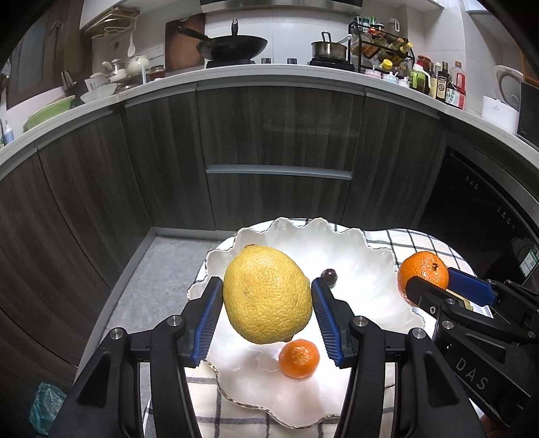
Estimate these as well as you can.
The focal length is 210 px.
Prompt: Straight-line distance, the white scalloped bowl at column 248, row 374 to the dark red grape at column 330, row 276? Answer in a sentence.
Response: The Euclidean distance from the white scalloped bowl at column 248, row 374 to the dark red grape at column 330, row 276 measures 17.7 cm.

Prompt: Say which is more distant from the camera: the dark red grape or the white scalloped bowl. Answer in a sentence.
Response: Comparing the dark red grape with the white scalloped bowl, the object at greater depth is the dark red grape.

